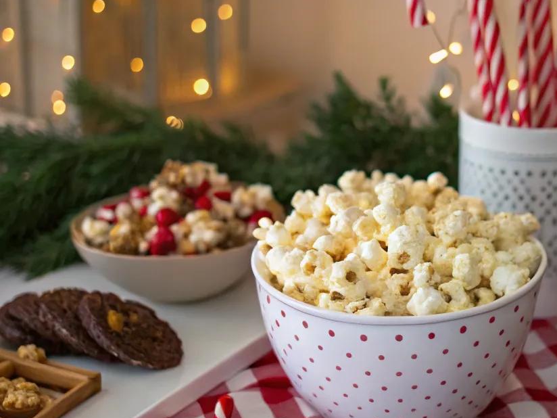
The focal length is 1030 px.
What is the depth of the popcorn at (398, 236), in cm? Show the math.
Endpoints: (255, 238), (542, 250)
Real size ~ 27.9 cm
Size in pixels = sqrt((542 - 255)**2 + (250 - 238)**2) = 287 px
Distance = focal length * real size / size in pixels = 1030 * 27.9 / 287 = 100.1 cm
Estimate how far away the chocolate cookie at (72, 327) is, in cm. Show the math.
Endpoints: (74, 288), (104, 362)
Real size ~ 8.8 cm
Size in pixels = sqrt((104 - 74)**2 + (362 - 288)**2) = 80 px
Distance = focal length * real size / size in pixels = 1030 * 8.8 / 80 = 113.3 cm
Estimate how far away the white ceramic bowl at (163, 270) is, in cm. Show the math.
Endpoints: (71, 236), (247, 276)
Real size ~ 22.1 cm
Size in pixels = sqrt((247 - 71)**2 + (276 - 236)**2) = 180 px
Distance = focal length * real size / size in pixels = 1030 * 22.1 / 180 = 126.5 cm
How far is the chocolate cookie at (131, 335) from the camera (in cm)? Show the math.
Endpoints: (78, 306), (182, 358)
Real size ~ 12.8 cm
Size in pixels = sqrt((182 - 78)**2 + (358 - 306)**2) = 116 px
Distance = focal length * real size / size in pixels = 1030 * 12.8 / 116 = 113.7 cm
